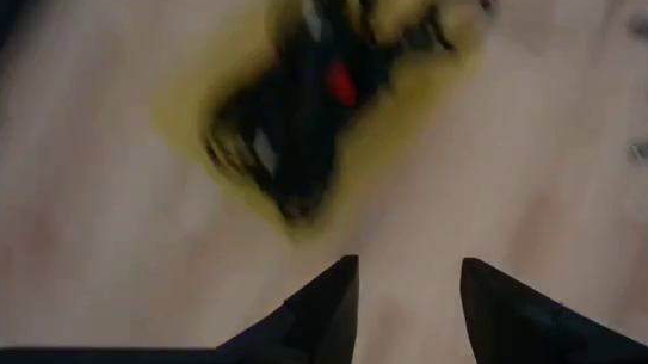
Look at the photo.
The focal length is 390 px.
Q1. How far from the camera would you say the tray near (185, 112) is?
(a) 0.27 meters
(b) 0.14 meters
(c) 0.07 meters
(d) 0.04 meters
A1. (a) 0.27 meters

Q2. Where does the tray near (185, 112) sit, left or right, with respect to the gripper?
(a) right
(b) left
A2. (b) left

